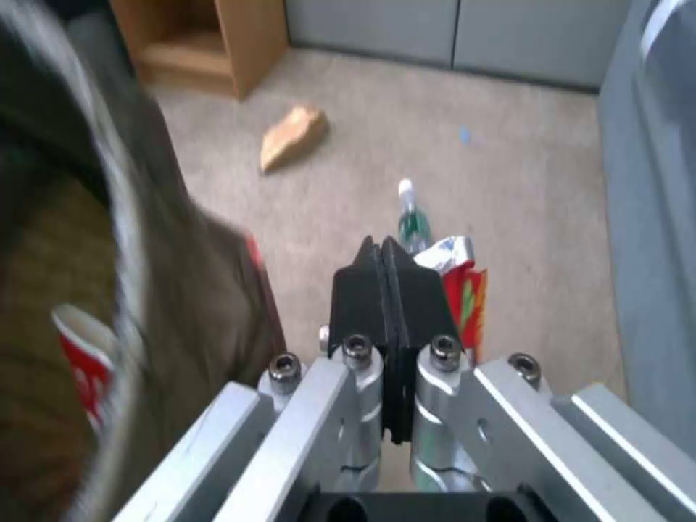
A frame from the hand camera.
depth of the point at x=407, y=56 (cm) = 112.8
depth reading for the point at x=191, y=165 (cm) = 90.4
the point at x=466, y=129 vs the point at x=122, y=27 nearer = point at x=466, y=129
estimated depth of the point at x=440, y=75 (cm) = 107.4
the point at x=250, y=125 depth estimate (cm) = 98.0
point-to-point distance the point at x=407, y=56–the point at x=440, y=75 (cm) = 12.4
